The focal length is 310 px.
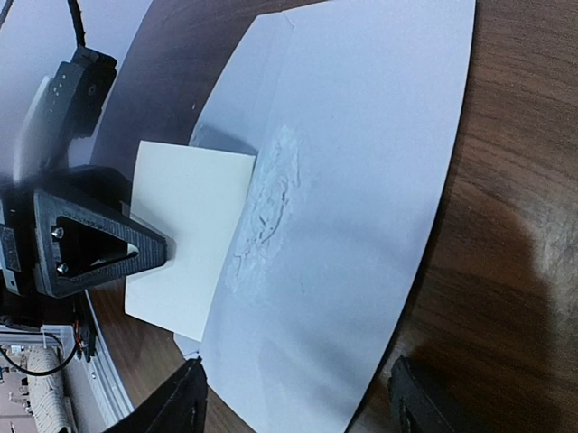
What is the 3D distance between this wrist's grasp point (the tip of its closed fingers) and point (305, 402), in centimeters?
3.3

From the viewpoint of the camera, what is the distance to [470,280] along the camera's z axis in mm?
83

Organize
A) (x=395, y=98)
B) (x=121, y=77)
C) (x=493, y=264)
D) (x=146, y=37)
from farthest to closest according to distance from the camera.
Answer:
(x=121, y=77), (x=146, y=37), (x=395, y=98), (x=493, y=264)

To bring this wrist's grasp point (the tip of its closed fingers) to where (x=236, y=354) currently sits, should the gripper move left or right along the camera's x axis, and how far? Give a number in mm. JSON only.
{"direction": "left", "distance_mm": 30}

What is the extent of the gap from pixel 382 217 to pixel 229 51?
0.165m

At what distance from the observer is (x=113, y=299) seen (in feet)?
0.930

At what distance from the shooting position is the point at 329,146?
4.87 inches

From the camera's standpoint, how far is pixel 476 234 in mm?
84

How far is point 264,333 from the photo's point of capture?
131mm

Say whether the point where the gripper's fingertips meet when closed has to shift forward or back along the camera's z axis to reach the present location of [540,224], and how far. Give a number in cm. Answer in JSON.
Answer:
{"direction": "back", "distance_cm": 2.1}

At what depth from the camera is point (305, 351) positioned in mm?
116

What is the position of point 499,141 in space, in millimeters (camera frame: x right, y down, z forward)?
(67, -24, 82)

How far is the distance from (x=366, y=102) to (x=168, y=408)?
12.4 cm

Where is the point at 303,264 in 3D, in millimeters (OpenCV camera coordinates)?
(4, 20, 122)

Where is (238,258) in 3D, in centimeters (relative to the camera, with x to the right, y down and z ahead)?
(-2.7, 2.1, 14.8)

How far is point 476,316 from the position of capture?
0.080 metres

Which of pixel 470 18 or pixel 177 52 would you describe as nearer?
pixel 470 18

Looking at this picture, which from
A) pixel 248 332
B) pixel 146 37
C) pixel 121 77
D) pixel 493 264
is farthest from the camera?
pixel 121 77

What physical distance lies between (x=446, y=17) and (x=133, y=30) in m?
0.552

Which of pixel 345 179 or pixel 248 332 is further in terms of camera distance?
pixel 248 332

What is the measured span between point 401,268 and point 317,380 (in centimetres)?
5.7

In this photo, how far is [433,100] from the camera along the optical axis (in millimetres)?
97

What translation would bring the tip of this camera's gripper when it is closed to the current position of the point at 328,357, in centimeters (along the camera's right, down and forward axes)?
(1.2, 0.1, 1.7)

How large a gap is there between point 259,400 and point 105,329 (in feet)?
0.901

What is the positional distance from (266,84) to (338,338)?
0.430 feet

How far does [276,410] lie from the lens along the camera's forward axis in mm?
122

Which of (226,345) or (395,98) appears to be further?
(226,345)
